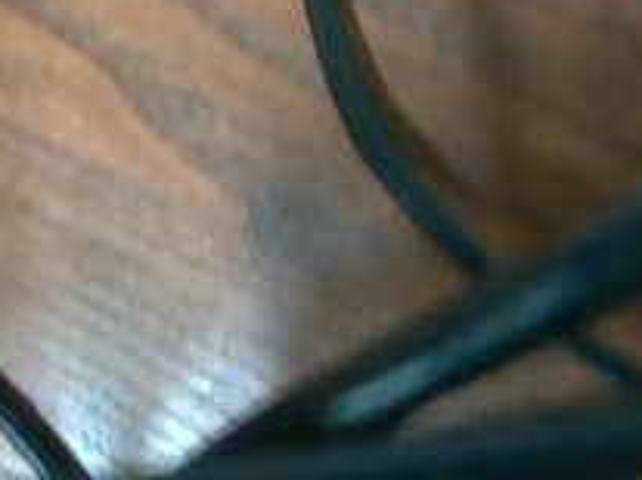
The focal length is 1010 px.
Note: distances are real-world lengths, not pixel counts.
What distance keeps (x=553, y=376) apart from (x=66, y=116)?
84mm

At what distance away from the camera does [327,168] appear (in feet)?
0.51

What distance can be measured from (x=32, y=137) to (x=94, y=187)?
0.046 ft

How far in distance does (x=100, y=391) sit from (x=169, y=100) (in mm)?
48

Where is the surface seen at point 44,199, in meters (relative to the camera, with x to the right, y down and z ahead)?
(-0.046, -0.007, 0.163)

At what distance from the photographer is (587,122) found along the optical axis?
0.496 feet

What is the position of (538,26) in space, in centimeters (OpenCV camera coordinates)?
(2.8, -2.9, 15.3)

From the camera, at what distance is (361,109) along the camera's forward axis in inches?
6.13

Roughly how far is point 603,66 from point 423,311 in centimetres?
4.0

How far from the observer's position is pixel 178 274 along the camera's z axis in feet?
0.52

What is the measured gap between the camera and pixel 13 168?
0.16 m

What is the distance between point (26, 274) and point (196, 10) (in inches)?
1.98

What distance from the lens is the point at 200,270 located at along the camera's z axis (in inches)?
6.24

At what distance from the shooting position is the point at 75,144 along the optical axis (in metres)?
0.16

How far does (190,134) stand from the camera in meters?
0.16

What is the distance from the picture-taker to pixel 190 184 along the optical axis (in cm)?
15.9

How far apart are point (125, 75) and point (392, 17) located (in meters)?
0.04

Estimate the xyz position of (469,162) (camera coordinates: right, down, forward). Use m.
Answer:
(0.020, -0.011, 0.153)
